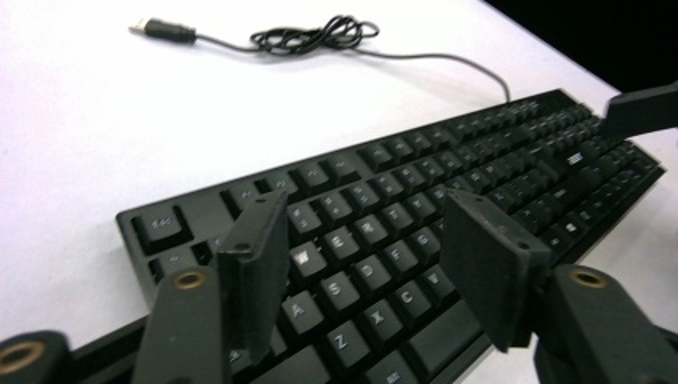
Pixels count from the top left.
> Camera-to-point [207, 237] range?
147 mm.
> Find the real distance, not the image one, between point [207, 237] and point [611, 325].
136 mm.
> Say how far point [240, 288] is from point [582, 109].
402 mm.
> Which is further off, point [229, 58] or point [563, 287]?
Point [229, 58].
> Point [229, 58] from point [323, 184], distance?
156 mm.
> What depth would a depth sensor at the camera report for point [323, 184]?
182 mm.
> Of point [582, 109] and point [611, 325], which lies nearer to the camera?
Point [611, 325].
